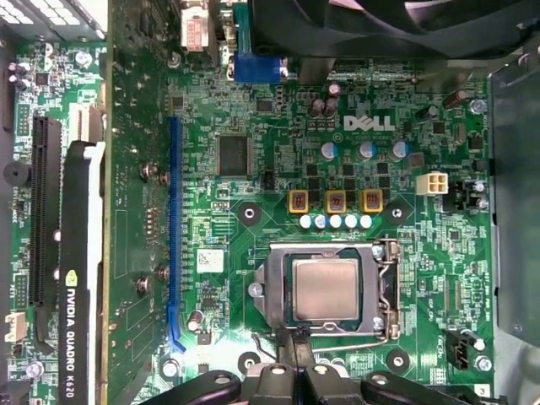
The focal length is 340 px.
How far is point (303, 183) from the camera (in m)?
0.169
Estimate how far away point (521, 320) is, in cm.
16.3
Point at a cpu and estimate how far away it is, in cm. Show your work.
Pixel: (326, 288)
Edges: (292, 290), (358, 289)
Span in pixels = sqrt((358 - 292)**2 + (290 - 289)**2) = 66 px
True span ~ 3.2 cm
Distance = focal length * true span / span in pixels = 340 * 3.2 / 66 = 16.5 cm
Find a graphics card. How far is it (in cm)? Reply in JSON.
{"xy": [80, 279], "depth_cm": 9.6}
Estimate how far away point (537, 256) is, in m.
0.153
